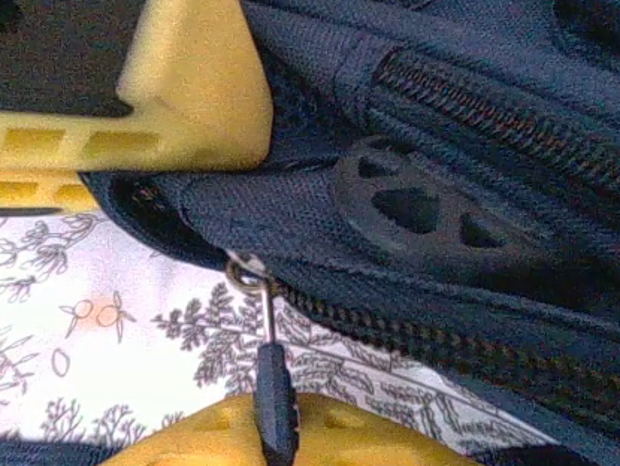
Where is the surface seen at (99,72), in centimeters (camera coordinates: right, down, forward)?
(-2.4, -1.8, 6.4)

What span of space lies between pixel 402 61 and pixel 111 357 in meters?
0.11

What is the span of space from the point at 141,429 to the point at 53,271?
64 millimetres

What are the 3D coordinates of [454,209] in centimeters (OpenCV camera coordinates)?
(2.2, -0.4, 8.9)

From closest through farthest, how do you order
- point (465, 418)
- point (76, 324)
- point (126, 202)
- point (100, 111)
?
point (100, 111) → point (126, 202) → point (465, 418) → point (76, 324)

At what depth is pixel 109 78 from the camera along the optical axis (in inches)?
2.53

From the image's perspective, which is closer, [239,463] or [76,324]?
[239,463]

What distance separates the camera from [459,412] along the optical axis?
132mm

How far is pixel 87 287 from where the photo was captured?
0.17 metres

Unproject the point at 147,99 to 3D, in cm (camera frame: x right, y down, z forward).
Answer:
(-2.0, -1.6, 6.9)

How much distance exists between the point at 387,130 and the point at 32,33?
59mm

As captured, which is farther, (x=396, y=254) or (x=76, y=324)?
(x=76, y=324)

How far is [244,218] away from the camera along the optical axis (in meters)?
0.09

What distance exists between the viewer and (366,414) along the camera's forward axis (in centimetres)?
8.4

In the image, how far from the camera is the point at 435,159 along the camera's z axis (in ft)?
0.32

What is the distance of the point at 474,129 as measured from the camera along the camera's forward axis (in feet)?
0.30

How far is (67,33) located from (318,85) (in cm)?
5.1

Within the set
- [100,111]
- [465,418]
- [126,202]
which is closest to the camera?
[100,111]

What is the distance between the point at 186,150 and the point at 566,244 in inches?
2.27

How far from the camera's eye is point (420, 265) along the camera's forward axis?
83 millimetres

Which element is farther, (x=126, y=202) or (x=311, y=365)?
(x=311, y=365)

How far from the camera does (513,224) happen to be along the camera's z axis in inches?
3.47

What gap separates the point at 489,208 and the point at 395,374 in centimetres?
6.2
